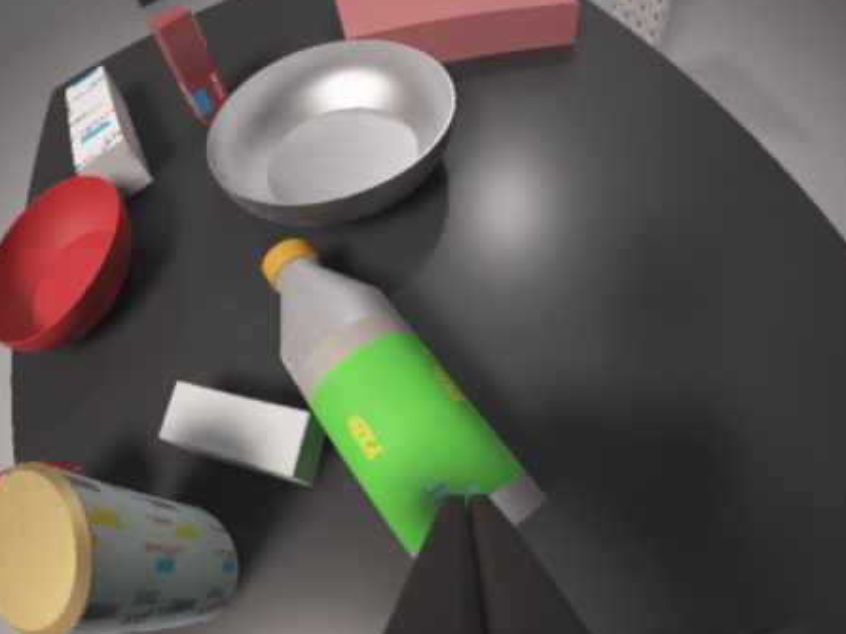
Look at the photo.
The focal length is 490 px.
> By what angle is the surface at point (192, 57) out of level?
Around 90 degrees
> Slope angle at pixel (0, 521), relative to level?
Around 0 degrees
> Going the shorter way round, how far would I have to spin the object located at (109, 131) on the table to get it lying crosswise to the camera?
Around 55 degrees
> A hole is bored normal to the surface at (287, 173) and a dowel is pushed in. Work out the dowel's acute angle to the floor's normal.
Around 0 degrees
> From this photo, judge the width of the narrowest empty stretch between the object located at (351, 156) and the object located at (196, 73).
Around 5.6cm
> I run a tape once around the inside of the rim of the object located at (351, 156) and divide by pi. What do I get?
Around 16.4cm
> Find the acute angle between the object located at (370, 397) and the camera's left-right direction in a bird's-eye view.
Around 54 degrees
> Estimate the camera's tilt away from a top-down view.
Around 27 degrees
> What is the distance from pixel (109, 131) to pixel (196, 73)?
Around 8.6cm
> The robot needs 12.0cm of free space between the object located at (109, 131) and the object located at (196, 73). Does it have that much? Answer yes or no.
No
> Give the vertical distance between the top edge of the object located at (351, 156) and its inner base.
Around 4.6cm
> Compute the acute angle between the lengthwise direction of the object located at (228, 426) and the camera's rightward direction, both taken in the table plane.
Around 11 degrees
